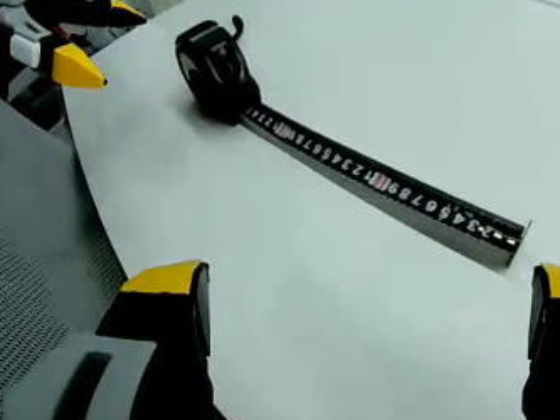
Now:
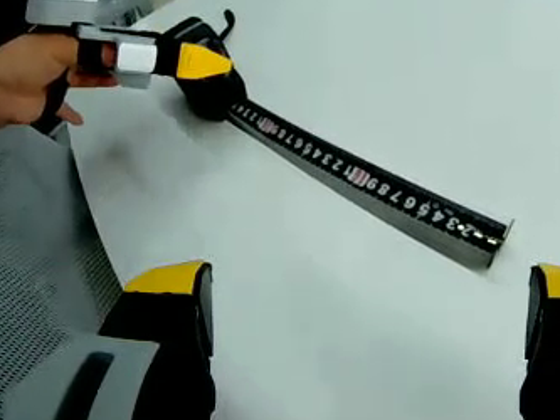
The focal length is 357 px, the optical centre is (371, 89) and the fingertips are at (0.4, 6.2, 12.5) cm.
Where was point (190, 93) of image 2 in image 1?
[202, 96]
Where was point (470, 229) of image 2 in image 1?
[489, 230]
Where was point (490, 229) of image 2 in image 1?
[509, 230]
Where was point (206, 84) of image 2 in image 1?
[219, 88]
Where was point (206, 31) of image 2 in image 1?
[222, 34]
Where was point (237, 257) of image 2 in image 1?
[245, 257]
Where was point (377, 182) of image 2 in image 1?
[398, 186]
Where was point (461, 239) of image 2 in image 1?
[482, 240]
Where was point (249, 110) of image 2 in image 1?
[264, 115]
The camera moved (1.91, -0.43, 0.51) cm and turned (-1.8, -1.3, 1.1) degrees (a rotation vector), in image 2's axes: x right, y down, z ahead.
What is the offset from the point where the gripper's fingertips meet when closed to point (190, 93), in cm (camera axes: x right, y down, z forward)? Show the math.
Match in image 1: (202, 96)
Lens distortion: too large to triangulate
Depth: about 30.5 cm
Right of the camera: about -17.0 cm
Down from the camera: about 0.3 cm
From the fingertips = (right, down, depth) - fingertips = (-17.0, 0.3, 30.5) - (0.4, 6.2, 12.5) = (-17.4, -5.9, 18.0) cm
If I closed now, would that point be between the fingertips? no
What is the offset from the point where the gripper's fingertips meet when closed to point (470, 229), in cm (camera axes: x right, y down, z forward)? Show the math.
Match in image 1: (489, 230)
Lens distortion: too large to triangulate
Depth: about 18.9 cm
Right of the camera: about 5.7 cm
Down from the camera: about 8.0 cm
From the fingertips = (right, down, depth) - fingertips = (5.7, 8.0, 18.9) - (0.4, 6.2, 12.5) = (5.3, 1.8, 6.4) cm
If I closed now, would that point be between the fingertips? no
